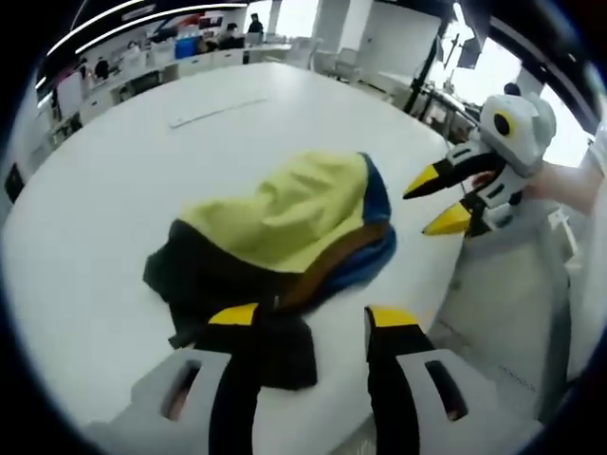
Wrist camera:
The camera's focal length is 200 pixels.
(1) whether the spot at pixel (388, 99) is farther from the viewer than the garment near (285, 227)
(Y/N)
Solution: Y
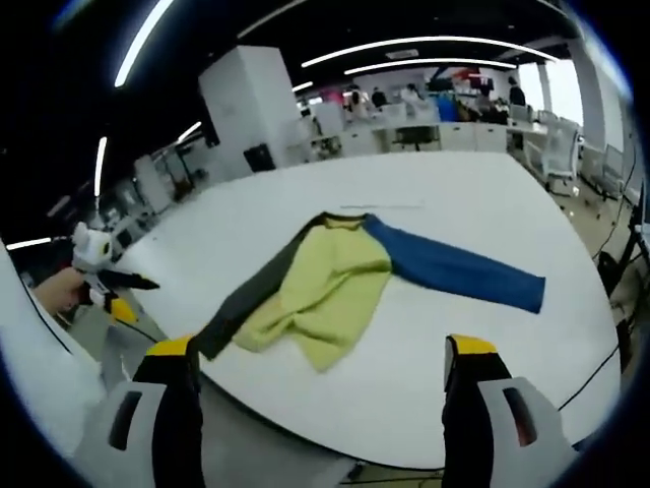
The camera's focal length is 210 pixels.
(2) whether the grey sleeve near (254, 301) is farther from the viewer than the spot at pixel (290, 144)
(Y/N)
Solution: N
